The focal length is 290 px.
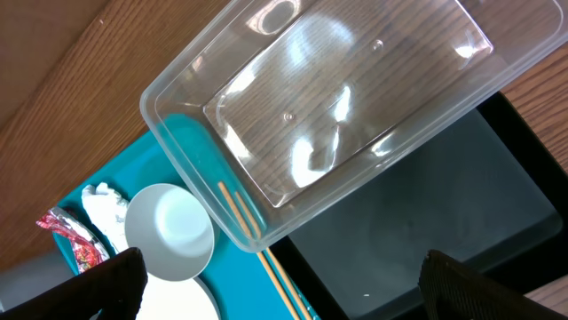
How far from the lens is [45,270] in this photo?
439 millimetres

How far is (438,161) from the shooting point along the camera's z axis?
12.02 inches

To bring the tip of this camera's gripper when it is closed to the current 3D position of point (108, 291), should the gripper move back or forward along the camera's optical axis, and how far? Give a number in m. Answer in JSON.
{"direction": "back", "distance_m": 0.019}

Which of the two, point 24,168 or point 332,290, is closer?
point 332,290

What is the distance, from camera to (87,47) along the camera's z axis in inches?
15.63

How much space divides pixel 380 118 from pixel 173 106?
0.228 m

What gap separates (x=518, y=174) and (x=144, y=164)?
0.440 m

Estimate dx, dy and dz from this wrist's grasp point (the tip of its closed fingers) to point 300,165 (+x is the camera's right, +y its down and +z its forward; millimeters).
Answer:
(23, -27, 249)

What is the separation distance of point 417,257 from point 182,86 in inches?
12.36

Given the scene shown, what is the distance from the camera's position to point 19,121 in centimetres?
44.0

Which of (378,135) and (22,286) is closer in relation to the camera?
(378,135)

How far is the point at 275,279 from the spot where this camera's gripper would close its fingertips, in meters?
0.290

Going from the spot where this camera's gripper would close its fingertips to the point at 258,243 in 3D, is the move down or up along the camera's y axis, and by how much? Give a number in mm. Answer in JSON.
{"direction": "down", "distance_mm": 42}

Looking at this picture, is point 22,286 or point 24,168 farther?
point 24,168

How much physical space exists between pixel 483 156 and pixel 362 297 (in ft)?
0.674

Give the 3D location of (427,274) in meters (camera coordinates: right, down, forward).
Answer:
(0.047, 0.037, 0.091)

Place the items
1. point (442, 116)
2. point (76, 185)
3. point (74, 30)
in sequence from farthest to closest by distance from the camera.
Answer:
point (76, 185) → point (74, 30) → point (442, 116)

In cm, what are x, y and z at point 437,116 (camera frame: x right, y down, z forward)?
(12.4, -3.3, 22.8)

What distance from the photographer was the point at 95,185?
0.411m

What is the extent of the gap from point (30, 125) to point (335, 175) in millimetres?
463

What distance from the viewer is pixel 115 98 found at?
39.5 cm

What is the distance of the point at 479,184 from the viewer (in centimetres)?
29.8

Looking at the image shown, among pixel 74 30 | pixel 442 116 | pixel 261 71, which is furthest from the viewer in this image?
pixel 74 30

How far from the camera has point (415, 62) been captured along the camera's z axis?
0.302 metres

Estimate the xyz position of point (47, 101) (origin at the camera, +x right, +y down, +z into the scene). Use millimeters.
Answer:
(-347, -85, 423)

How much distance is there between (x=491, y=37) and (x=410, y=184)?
0.543 ft

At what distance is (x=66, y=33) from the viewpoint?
0.383 metres
